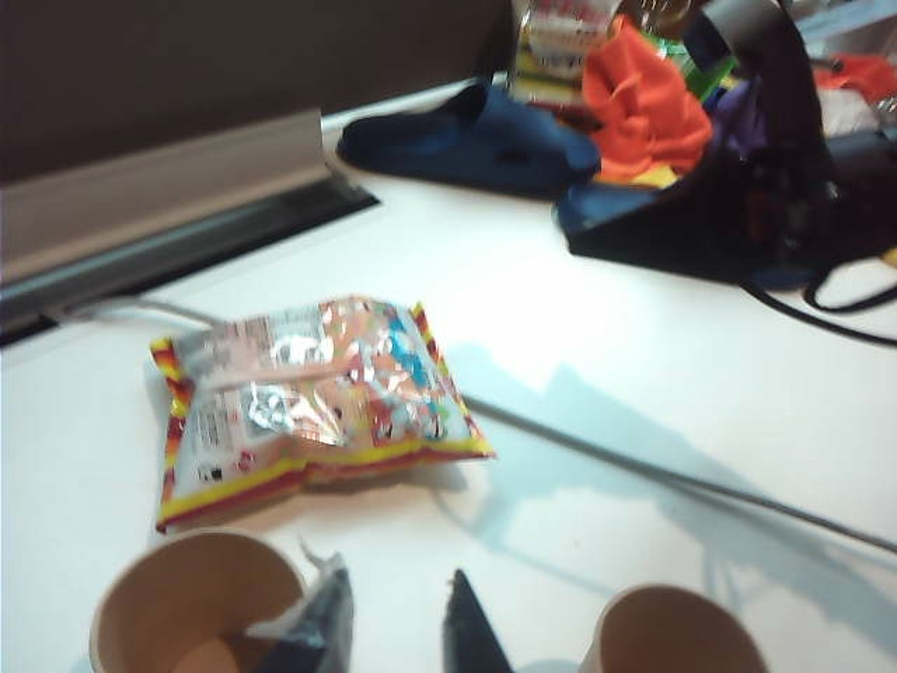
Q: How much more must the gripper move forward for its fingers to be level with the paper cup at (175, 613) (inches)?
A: Something like 4.7 inches.
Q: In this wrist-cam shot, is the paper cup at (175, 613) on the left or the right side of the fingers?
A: Left, as far as I can tell.
